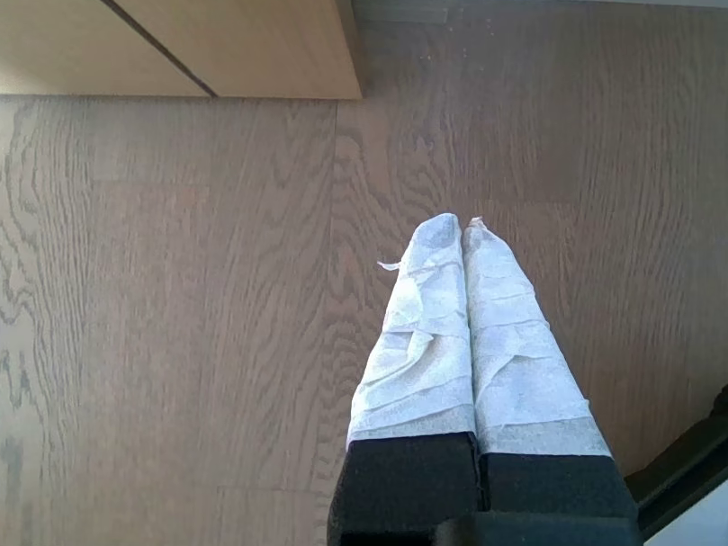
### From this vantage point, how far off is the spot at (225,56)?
0.517 meters

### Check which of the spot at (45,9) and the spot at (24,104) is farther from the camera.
the spot at (24,104)

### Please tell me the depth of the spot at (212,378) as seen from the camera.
0.659 meters

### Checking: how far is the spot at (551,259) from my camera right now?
0.631 meters

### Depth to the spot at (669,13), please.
0.617 meters

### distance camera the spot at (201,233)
0.656 meters

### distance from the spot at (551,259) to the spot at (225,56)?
0.389 meters

